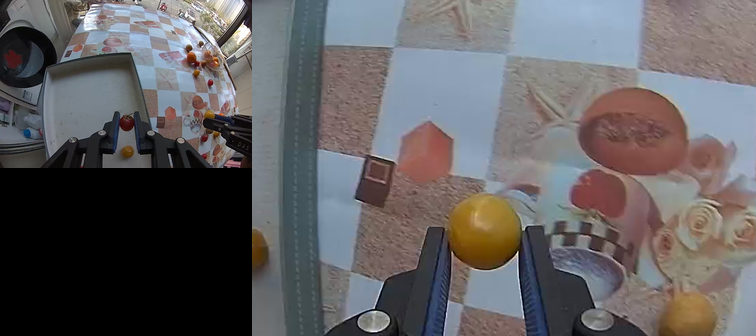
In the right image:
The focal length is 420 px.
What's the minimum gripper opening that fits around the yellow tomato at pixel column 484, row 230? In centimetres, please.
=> 2.0
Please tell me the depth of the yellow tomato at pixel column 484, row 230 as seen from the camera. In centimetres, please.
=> 10.9
